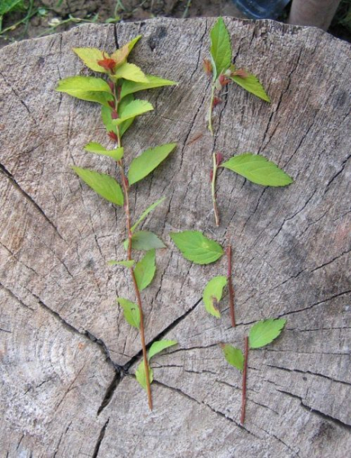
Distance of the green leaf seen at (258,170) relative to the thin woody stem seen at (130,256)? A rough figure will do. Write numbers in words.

nine centimetres

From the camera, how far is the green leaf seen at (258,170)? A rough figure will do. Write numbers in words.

forty-eight centimetres

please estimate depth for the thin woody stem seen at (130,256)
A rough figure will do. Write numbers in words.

forty-nine centimetres

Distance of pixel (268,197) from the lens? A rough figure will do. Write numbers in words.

forty-nine centimetres

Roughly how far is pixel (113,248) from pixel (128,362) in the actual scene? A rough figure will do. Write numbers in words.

seven centimetres

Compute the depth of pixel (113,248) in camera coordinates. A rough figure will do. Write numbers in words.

forty-nine centimetres

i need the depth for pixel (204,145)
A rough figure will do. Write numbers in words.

forty-nine centimetres

